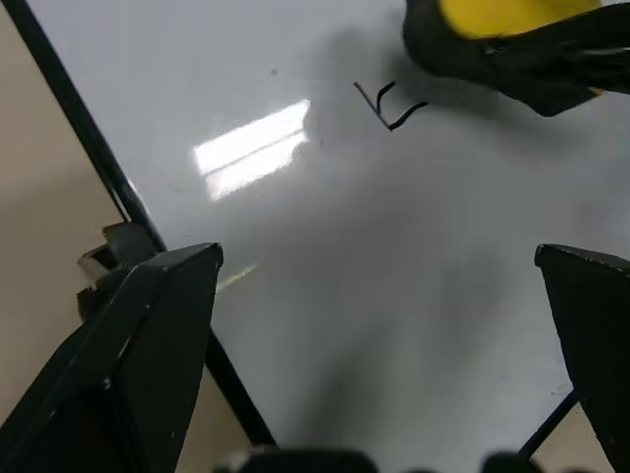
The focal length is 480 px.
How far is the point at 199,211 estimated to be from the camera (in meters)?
0.127

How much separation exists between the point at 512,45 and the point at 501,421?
0.358 feet

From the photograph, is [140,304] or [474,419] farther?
[474,419]

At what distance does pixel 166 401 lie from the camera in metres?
0.074

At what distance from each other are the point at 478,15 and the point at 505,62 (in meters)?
0.014

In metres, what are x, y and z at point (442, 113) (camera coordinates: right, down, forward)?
(0.044, -0.042, 0.162)

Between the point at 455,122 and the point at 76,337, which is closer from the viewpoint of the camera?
the point at 76,337

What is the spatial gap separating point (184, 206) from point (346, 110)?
5.9 centimetres

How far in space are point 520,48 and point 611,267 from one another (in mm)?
67

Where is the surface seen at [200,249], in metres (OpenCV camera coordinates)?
(-0.023, 0.002, 0.097)

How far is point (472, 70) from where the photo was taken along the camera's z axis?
13.2cm

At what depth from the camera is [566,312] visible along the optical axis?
0.303 feet

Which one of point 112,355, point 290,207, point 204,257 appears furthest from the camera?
point 290,207

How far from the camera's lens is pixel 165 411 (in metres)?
0.074

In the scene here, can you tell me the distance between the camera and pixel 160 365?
0.237 feet

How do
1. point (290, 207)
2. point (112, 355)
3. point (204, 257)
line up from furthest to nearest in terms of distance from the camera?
point (290, 207) > point (204, 257) > point (112, 355)

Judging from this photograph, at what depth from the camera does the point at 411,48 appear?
14.0 cm

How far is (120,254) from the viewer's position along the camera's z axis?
0.376 ft

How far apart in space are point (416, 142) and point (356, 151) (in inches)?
0.88

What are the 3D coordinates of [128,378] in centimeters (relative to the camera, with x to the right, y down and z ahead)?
(-2.4, 1.8, 6.3)

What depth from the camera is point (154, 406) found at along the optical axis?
0.070 m

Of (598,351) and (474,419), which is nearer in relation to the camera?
(598,351)

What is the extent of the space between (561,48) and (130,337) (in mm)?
111
